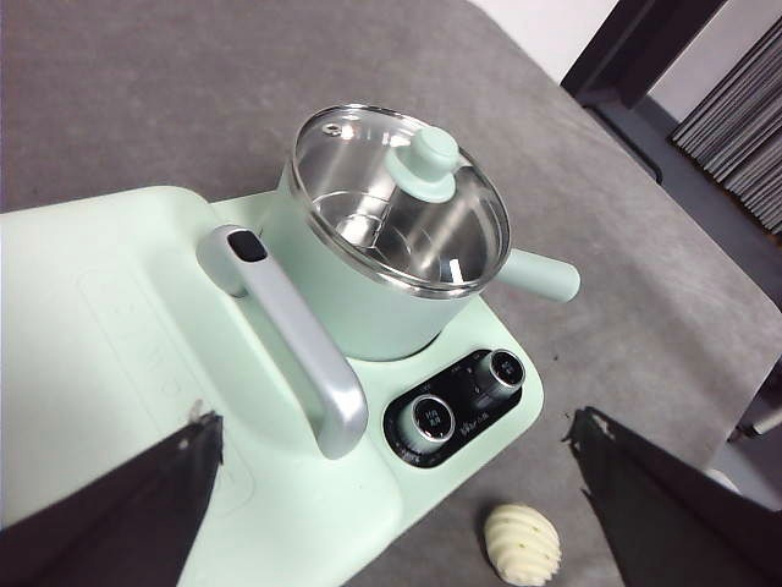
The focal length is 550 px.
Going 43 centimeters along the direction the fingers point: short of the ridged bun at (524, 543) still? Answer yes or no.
No
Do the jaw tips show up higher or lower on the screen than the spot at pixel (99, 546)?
Higher
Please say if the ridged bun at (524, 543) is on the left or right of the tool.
right
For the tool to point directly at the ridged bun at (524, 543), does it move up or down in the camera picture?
down
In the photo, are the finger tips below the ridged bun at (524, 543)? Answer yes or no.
No
